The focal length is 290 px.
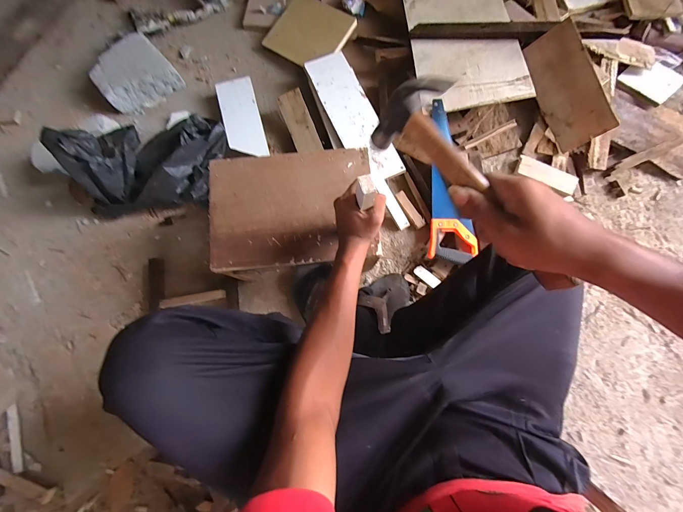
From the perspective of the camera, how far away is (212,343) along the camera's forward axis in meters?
0.336

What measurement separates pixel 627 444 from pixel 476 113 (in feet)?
2.940

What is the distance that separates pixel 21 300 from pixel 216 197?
661 mm

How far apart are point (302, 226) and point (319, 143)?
1.143 ft

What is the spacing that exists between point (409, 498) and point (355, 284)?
268 mm

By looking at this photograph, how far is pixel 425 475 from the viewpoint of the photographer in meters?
0.360

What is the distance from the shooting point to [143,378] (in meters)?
0.290

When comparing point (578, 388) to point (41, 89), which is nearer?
point (578, 388)

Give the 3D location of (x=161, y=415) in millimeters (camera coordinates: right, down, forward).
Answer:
(-181, 161, 292)

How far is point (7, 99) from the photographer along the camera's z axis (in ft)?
2.832

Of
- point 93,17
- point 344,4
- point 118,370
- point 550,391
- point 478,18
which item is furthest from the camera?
point 93,17

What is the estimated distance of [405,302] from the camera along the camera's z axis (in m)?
0.735

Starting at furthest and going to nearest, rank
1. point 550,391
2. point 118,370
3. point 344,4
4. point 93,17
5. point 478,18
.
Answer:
point 93,17, point 344,4, point 478,18, point 550,391, point 118,370

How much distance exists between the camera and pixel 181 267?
76.1 cm

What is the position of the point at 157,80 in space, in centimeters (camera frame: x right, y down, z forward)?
(-52.9, -50.4, 83.4)

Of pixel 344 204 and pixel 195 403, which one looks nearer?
pixel 195 403

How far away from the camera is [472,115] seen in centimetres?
78.9

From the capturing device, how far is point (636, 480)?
26.61 inches

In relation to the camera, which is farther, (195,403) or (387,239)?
(387,239)

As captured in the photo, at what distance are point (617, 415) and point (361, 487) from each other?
0.745 meters

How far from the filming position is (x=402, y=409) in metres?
0.390

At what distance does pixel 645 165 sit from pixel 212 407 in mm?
1167

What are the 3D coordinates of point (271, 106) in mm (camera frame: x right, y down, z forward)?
(-206, -440, 857)
